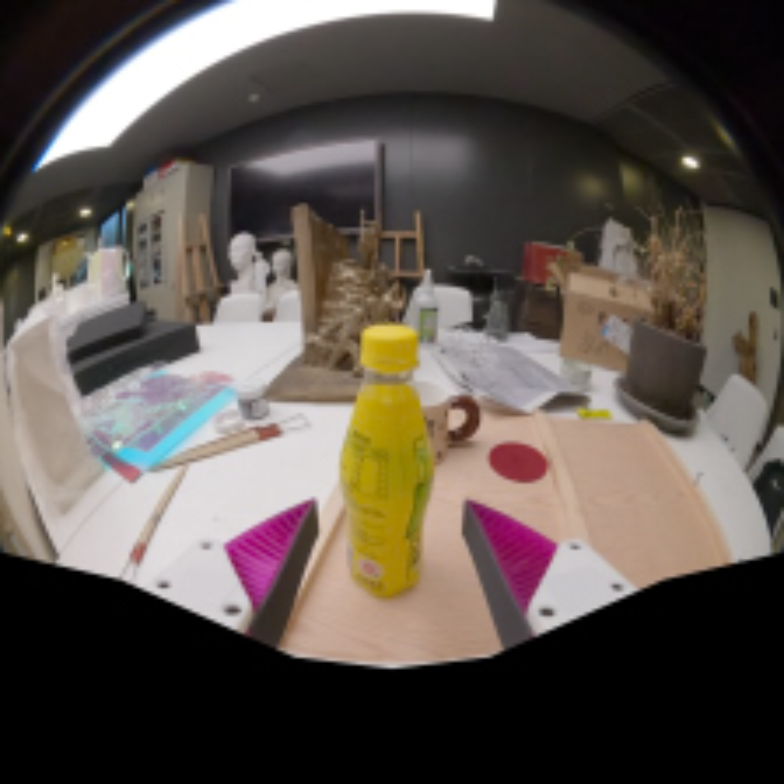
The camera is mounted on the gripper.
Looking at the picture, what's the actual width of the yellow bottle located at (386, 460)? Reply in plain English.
That'd be about 2.1 in.
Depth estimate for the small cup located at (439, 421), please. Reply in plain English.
Its depth is about 15.1 in.
